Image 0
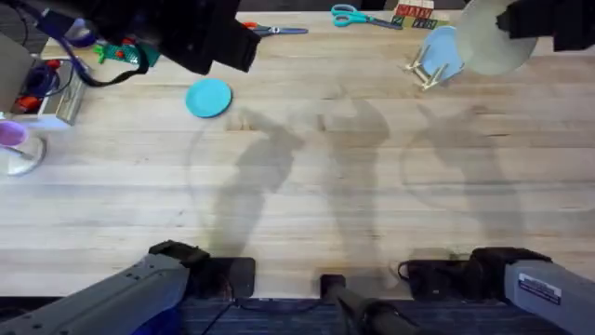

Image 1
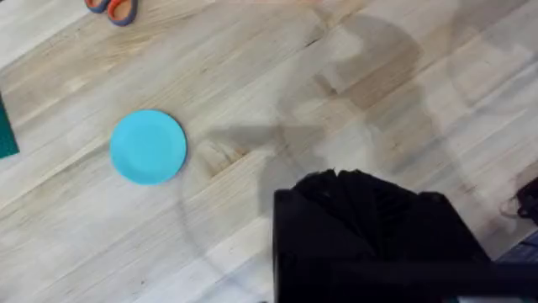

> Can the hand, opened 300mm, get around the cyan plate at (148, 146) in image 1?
Yes
